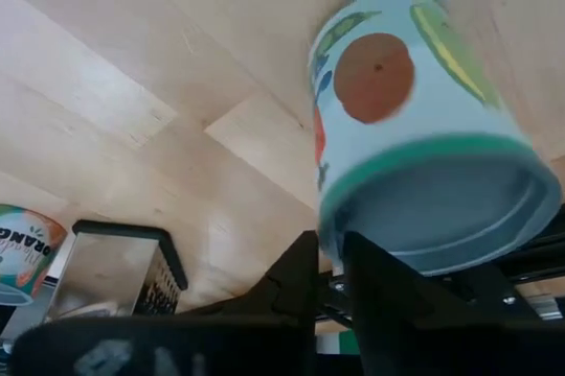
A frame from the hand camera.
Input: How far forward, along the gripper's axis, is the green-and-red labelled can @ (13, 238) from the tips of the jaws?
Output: 12.2 centimeters
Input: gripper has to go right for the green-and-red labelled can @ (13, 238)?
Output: no
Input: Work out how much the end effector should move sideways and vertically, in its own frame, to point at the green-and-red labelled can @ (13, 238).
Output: 22.0 centimeters left, then 6.5 centimeters down
